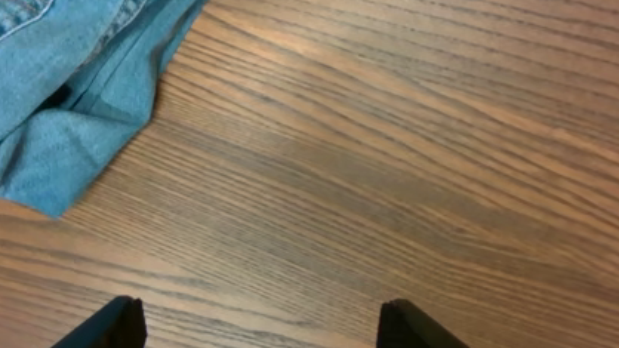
1. camera to the spot at [376, 86] distance pls
Use cm. A rough figure will do.
around 28 cm
2. Along the viewing direction, how far away is the spot at [462, 88]? Use cm. A rough figure will do.
around 28 cm
3. i need the depth for the spot at [219, 162]
Use cm. A rough figure will do.
around 29 cm
